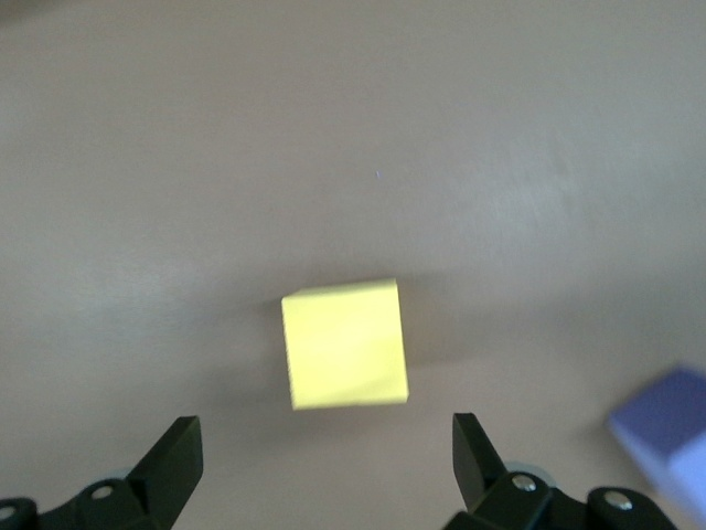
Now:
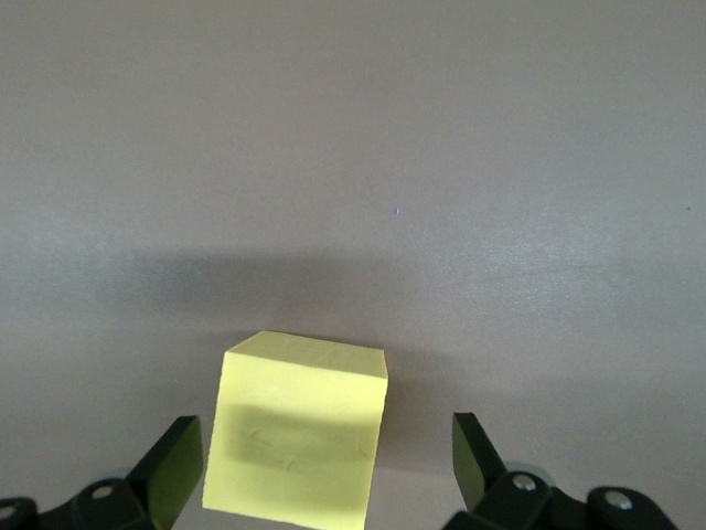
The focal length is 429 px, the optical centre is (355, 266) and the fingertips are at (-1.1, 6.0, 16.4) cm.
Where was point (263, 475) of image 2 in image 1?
[330, 377]
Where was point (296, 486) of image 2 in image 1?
[354, 379]
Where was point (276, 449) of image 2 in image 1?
[334, 359]
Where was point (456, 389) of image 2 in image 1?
[460, 295]
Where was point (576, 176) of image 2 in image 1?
[505, 109]
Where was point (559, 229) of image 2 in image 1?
[503, 153]
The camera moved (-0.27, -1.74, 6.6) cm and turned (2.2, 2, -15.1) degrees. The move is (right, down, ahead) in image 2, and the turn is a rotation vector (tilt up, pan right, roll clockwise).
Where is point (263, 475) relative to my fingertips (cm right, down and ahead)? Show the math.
Same point in image 1: (330, 377)
Lens distortion: small
Without the rotation = (330, 377) rotated by (-2.2, -2, 15.1) degrees = (284, 383)
Parallax in y = 383 - 475 = -92 px
Pixels from centre = 383 - 266 = 117 px
Depth = (focal length × move down - pixels from centre × move ahead) / parallax = (429 × (-1.74) - 117 × 6.6) / (-92) = (-746.46 - 772.2) / (-92) = -1518.66 / (-92) = 16.5 cm
Right of the camera = (x - centre x) × depth / focal length = (263 - 355) × 16.5 / 429 = -3.5 cm
Down from the camera = (y - centre y) × depth / focal length = (475 - 266) × 16.5 / 429 = 8.0 cm
From the fingertips = (right, down, depth) - fingertips = (-3.5, 8.0, 16.5) - (-1.1, 6.0, 16.4) = (-2.4, 2.0, 0.1) cm
Between the fingers? no
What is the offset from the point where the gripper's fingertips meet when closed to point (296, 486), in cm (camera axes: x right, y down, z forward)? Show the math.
Same point in image 1: (354, 379)
Lens distortion: small
Without the rotation = (354, 379) rotated by (-2.2, -2, 15.1) degrees = (307, 391)
Parallax in y = 391 - 486 = -95 px
Pixels from centre = 391 - 266 = 125 px
Depth = (focal length × move down - pixels from centre × move ahead) / parallax = (429 × (-1.74) - 125 × 6.6) / (-95) = (-746.46 - 825) / (-95) = -1571.46 / (-95) = 16.5 cm
Right of the camera = (x - centre x) × depth / focal length = (296 - 355) × 16.5 / 429 = -2.3 cm
Down from the camera = (y - centre y) × depth / focal length = (486 - 266) × 16.5 / 429 = 8.5 cm
From the fingertips = (right, down, depth) - fingertips = (-2.3, 8.5, 16.5) - (-1.1, 6.0, 16.4) = (-1.2, 2.5, 0.1) cm
Between the fingers? no
